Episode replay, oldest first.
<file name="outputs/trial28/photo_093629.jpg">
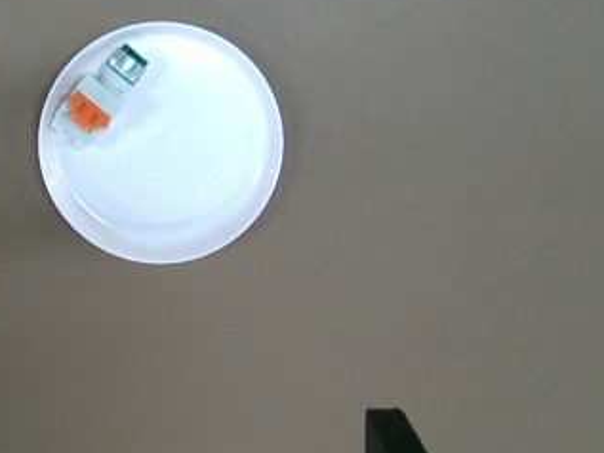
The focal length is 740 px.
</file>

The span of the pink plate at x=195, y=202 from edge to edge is 18.6 centimetres.
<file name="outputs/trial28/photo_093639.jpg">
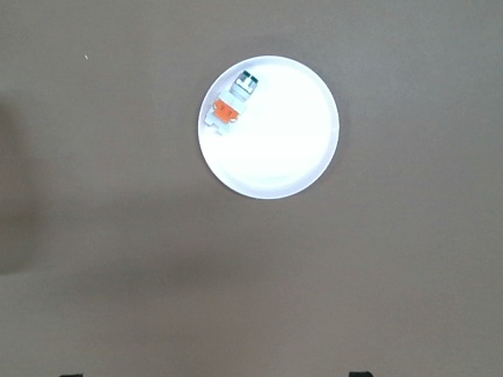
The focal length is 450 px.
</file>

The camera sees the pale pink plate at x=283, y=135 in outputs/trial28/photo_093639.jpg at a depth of 60.2 centimetres.
